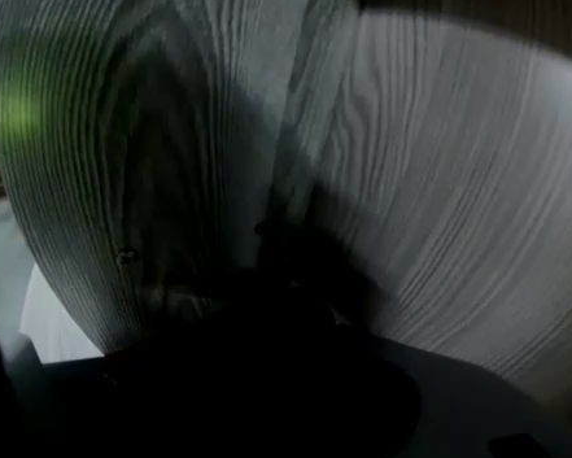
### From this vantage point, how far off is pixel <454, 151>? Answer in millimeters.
60

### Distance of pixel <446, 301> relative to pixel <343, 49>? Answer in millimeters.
132

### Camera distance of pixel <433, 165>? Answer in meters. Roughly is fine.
0.07

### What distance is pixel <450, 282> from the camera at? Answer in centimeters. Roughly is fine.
7

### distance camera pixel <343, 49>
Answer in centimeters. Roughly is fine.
7

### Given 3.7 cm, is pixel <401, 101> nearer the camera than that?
no

